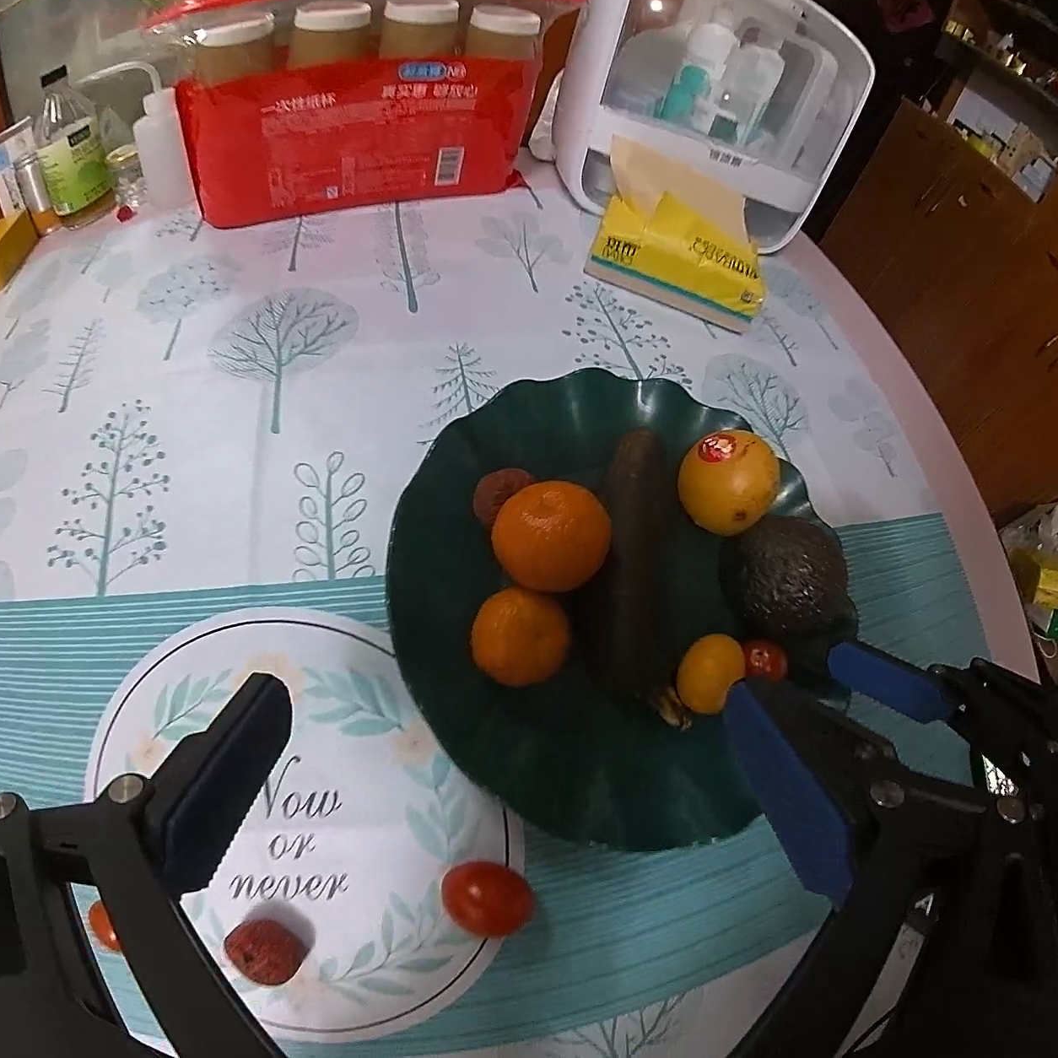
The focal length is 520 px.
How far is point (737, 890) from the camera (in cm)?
18.5
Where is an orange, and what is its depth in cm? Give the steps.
Position in the image: (553, 534)
Edge pixels: (498, 515), (605, 556)
Apparent size = √((605 − 498)² + (556 − 515)²) = 115 px
Real size ≈ 4.4 cm
Depth = focal length × real size / apparent size = 520 × 4.4 / 115 = 19.9 cm
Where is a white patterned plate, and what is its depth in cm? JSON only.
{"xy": [352, 834], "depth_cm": 18.0}
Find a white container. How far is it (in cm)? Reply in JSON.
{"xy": [788, 160], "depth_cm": 32.9}
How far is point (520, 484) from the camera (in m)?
0.227
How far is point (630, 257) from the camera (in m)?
0.334
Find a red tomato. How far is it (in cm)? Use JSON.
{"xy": [488, 899], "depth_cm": 15.5}
